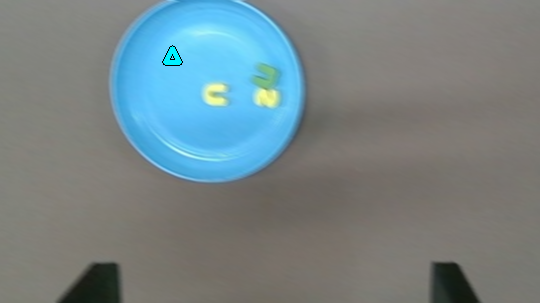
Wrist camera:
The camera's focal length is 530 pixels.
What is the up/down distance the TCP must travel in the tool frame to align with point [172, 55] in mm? 47 up
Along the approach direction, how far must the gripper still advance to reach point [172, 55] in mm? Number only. 401
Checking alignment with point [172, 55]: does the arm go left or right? left
